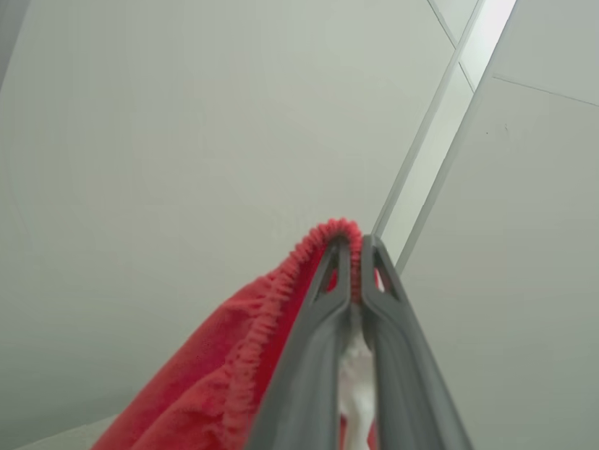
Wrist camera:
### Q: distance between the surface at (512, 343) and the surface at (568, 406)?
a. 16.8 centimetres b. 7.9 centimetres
a

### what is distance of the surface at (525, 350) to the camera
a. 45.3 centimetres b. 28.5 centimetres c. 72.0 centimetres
c

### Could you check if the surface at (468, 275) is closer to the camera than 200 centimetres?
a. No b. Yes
b

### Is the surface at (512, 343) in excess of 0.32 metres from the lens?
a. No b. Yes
b

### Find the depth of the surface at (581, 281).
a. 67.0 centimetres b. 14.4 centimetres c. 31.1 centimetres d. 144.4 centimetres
a

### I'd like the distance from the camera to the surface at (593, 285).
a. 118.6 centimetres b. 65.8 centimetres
b

